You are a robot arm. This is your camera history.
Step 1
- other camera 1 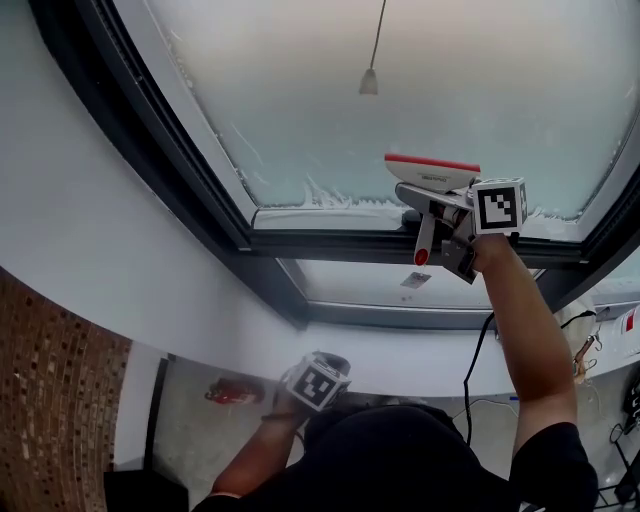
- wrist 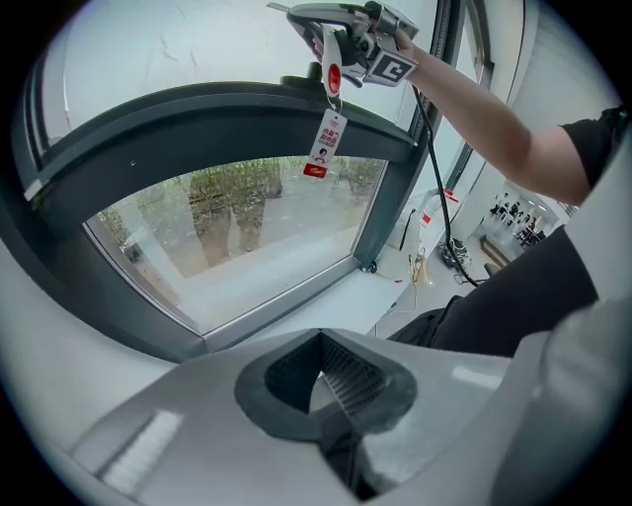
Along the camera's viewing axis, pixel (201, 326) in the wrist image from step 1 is 0.440 m out.
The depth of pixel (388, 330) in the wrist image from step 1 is 1.019 m.
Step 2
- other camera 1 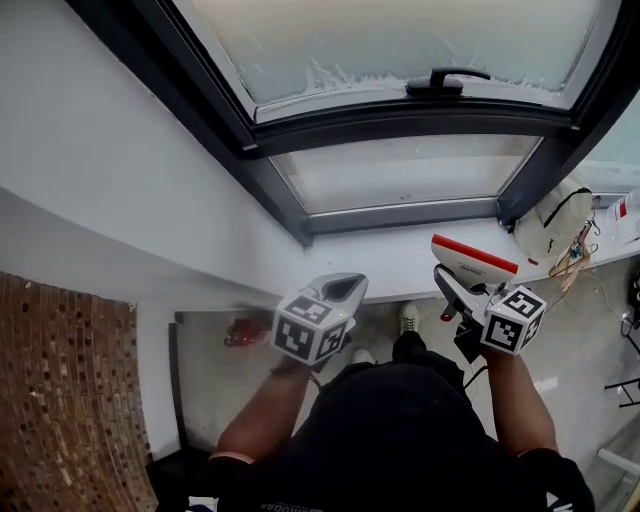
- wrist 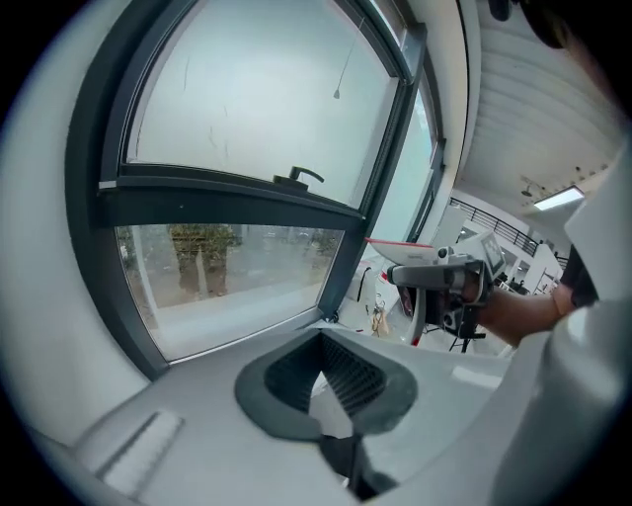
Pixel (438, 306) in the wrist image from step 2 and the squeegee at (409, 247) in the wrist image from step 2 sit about 0.098 m from each other.
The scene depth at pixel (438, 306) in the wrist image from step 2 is 0.172 m.
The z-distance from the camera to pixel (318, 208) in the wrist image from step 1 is 0.502 m.
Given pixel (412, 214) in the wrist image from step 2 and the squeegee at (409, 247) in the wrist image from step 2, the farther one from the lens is pixel (412, 214) in the wrist image from step 2.
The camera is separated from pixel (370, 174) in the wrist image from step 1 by 0.548 m.
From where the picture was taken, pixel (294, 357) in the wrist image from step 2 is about 0.076 m away.
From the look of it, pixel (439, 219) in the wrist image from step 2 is 2.318 m from the camera.
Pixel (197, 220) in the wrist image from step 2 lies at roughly 0.240 m from the camera.
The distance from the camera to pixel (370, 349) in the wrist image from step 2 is 0.072 m.
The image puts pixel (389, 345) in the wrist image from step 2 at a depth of 0.074 m.
